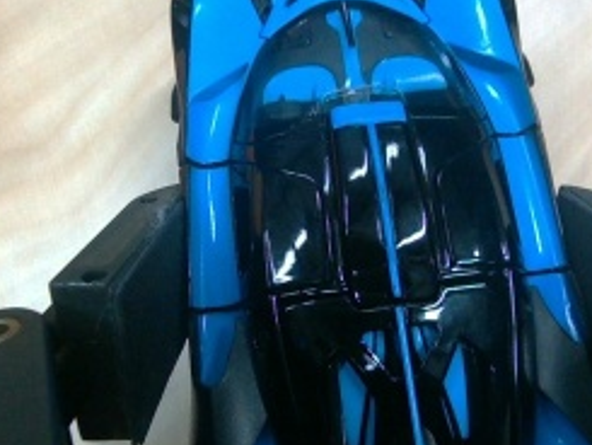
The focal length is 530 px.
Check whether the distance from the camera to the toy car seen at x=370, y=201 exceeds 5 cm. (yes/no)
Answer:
yes
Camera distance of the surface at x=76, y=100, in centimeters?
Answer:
16.3 cm
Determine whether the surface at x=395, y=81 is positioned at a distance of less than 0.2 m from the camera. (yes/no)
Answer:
yes
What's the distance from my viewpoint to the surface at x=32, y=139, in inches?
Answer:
6.3 in
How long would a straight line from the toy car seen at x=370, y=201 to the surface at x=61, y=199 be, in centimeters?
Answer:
11.0 cm
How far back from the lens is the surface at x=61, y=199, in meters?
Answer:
0.153 m
